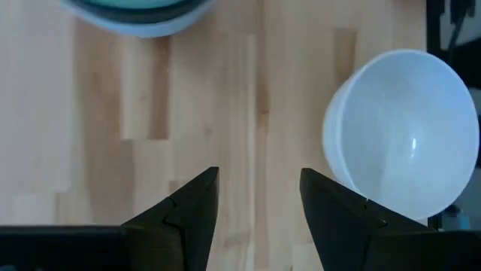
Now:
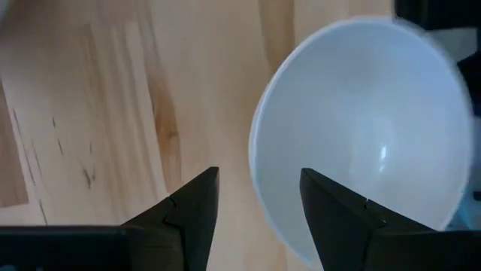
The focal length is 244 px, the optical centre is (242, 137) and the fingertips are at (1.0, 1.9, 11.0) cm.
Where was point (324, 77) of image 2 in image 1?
[378, 89]
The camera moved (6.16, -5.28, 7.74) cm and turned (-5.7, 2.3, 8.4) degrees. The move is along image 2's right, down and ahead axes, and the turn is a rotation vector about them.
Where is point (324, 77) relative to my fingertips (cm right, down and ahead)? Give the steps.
In image 1: (378, 89)
Lens distortion: small
Corrected for the turn = (378, 89) rotated by (5.7, -2.3, -8.4) degrees = (359, 46)
Parallax in x = 359 - 324 = 35 px
Pixels from centre = 359 - 242 = 117 px
Depth = (focal length * move right - pixels from centre * move ahead) / parallax = (244 * 6.16 - 117 * 7.74) / 35 = (1503.04 - 905.58) / 35 = 597.46 / 35 = 17.1 cm
Right of the camera = (x - centre x) * depth / focal length = (324 - 242) * 17.1 / 244 = 5.7 cm
Down from the camera = (y - centre y) * depth / focal length = (77 - 137) * 17.1 / 244 = -4.2 cm
From the fingertips = (right, down, depth) - fingertips = (5.7, -4.2, 17.1) - (1.0, 1.9, 11.0) = (4.7, -6.1, 6.1) cm
Between the fingers? no
